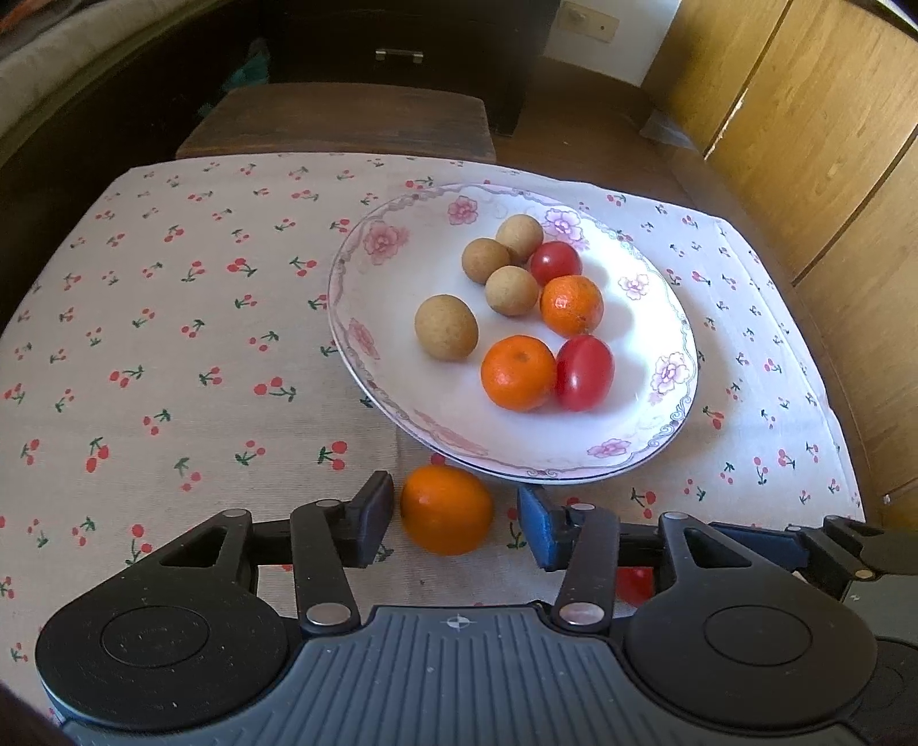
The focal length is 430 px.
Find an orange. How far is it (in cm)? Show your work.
Pixel: (447, 508)
Edges: (401, 498), (490, 523)
Apparent size = √((490 − 401)² + (523 − 498)²) = 92 px
True size ≈ 3.2 cm
Distance from the camera = focal length × true size / apparent size = 430 × 3.2 / 92 = 15.0 cm
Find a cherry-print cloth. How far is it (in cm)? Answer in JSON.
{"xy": [173, 376], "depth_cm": 17.1}
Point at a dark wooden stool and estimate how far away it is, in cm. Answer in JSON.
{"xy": [279, 117], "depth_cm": 30.6}
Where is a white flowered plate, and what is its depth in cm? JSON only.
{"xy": [400, 257], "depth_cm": 21.9}
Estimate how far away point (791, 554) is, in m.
0.12
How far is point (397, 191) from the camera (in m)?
0.27
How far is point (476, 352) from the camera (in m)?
0.20
